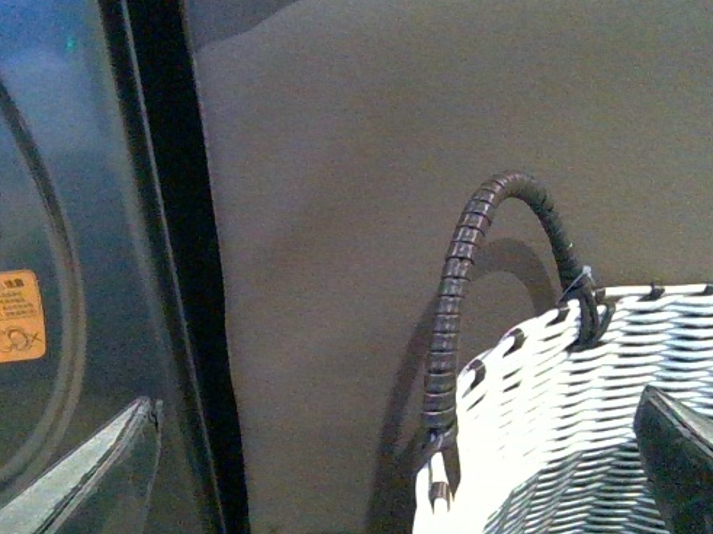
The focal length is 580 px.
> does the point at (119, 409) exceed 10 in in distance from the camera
yes
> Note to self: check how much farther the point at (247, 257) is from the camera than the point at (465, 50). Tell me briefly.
My estimate is 2.1 in.
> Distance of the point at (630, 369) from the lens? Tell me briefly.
It's 13.2 in away.
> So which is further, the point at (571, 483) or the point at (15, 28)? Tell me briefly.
The point at (571, 483) is deeper.
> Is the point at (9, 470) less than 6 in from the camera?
no
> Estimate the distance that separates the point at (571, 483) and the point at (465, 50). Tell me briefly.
They're about 11.0 in apart.
